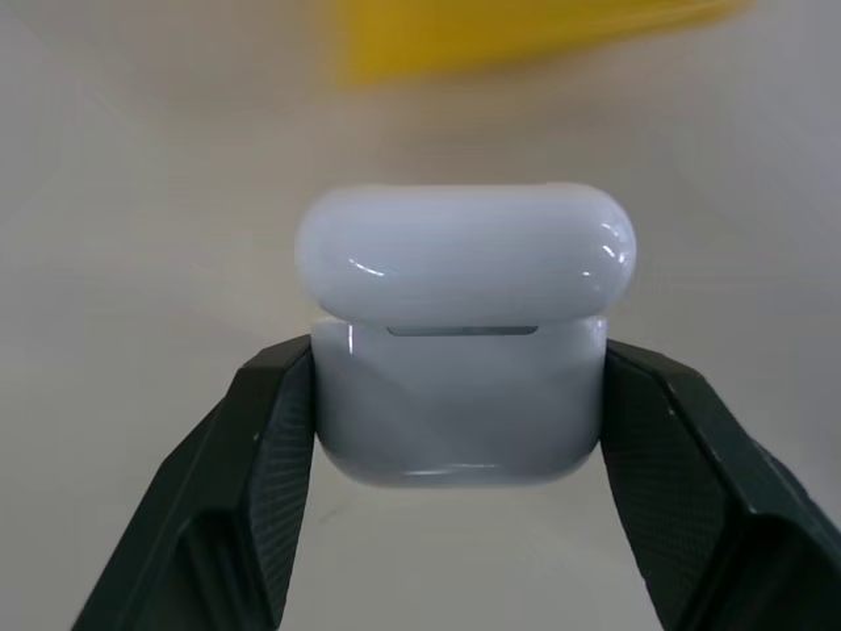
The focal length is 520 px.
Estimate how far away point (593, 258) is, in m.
0.074
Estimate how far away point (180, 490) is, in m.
0.061
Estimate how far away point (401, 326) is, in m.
0.081
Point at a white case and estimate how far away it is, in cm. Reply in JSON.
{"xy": [461, 342], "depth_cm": 8.3}
